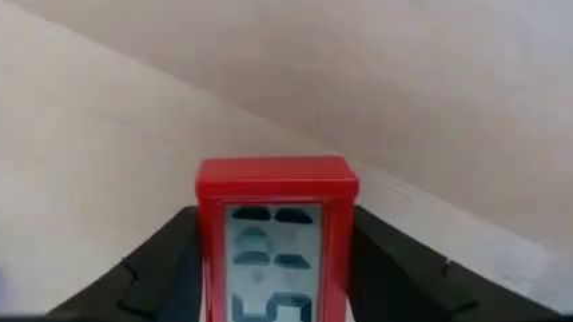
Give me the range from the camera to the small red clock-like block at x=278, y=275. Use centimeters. 9.7 cm
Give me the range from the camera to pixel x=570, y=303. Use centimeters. 13.6 cm
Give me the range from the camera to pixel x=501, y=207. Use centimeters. 12.9 cm
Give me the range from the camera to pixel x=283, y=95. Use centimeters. 12.0 cm
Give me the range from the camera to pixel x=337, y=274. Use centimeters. 9.7 cm
